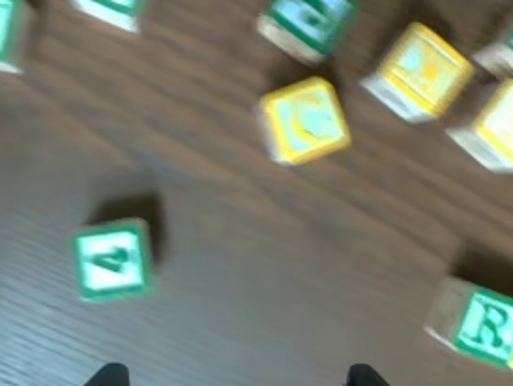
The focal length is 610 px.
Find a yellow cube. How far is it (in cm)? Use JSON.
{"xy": [304, 126], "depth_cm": 26.7}
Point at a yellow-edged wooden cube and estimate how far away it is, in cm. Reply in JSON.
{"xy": [416, 83], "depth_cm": 27.0}
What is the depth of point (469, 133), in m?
0.28
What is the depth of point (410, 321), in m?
0.30
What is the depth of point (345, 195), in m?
0.30
